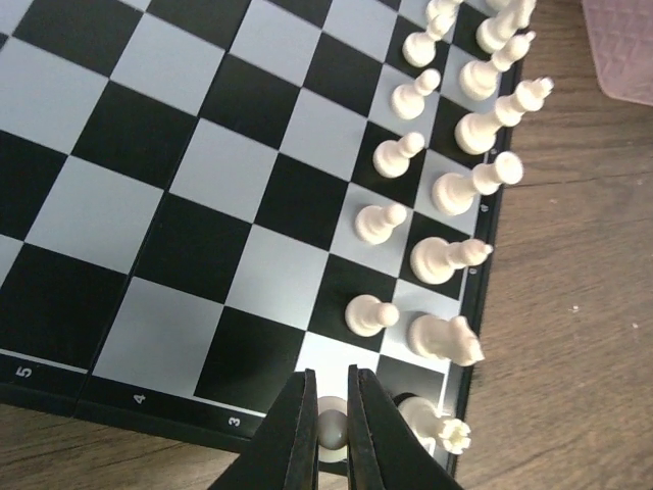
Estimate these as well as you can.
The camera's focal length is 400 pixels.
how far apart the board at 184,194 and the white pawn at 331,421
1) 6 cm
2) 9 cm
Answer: 2)
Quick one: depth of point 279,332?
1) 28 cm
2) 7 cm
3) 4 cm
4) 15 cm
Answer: 4)
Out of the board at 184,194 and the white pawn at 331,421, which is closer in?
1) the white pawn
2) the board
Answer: 1)
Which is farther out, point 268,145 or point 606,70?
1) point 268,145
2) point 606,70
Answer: 2)
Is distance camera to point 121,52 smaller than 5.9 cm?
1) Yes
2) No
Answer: 2)
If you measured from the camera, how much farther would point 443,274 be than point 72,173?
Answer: 3 cm
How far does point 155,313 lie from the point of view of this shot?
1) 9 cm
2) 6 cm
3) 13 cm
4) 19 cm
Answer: 3)
